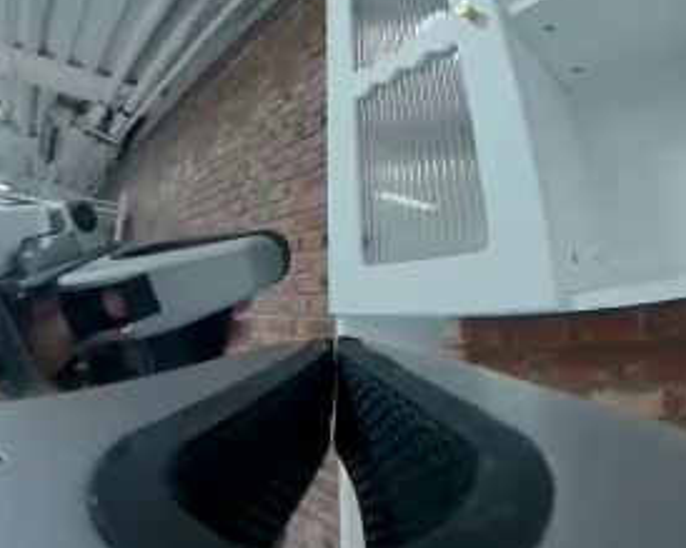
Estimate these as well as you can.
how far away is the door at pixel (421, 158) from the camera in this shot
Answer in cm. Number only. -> 44.6
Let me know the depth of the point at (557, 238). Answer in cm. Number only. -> 32.1
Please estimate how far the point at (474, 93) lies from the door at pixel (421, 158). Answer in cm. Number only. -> 10.8
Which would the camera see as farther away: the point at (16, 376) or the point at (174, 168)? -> point at (174, 168)
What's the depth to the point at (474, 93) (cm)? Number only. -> 36.1
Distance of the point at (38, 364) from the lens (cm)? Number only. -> 14.6
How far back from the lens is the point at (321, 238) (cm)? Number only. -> 105.7
